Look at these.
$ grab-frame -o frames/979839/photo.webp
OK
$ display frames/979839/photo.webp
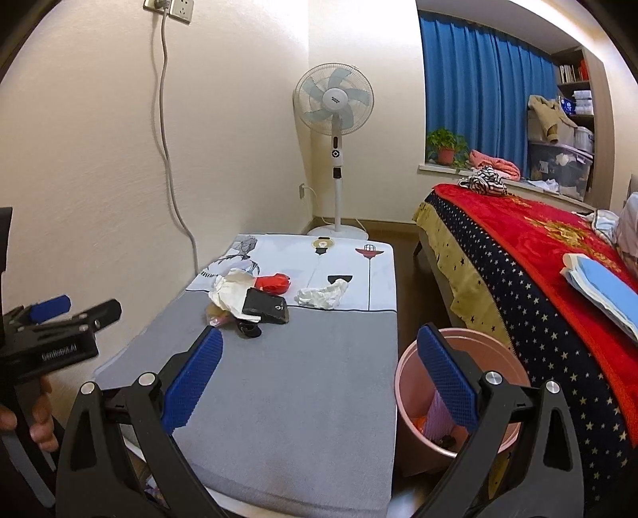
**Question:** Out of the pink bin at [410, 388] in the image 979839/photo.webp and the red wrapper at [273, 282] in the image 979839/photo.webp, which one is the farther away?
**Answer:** red wrapper

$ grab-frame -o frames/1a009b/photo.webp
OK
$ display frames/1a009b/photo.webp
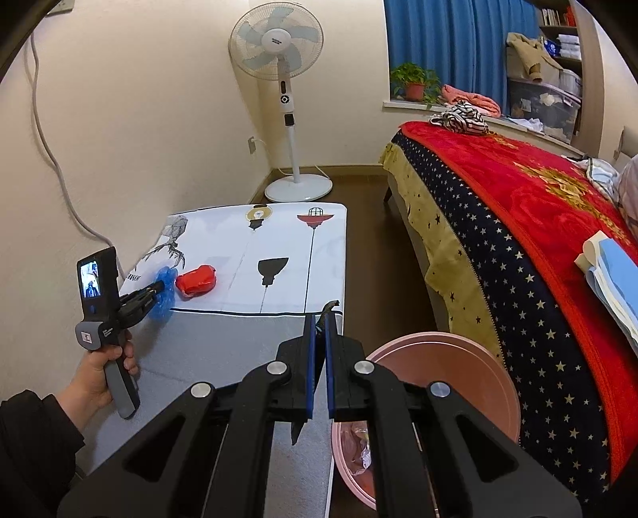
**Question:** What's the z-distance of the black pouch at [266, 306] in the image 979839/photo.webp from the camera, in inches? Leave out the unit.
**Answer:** 17.1

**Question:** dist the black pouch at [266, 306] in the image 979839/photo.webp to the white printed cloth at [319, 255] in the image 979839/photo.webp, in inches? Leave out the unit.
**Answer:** 10.1

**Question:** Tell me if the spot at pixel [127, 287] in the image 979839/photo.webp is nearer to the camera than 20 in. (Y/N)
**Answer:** Y.

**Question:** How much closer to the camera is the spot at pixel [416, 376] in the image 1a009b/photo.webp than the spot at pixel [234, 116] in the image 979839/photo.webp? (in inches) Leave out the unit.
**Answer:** 11.6

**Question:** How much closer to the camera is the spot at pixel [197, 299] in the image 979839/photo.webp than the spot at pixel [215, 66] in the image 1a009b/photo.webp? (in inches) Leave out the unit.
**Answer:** 8.3

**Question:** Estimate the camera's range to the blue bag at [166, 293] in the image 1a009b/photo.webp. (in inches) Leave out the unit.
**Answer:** 13.9

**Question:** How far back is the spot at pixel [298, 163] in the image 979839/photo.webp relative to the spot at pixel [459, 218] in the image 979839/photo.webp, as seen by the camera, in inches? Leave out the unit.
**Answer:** 24.9

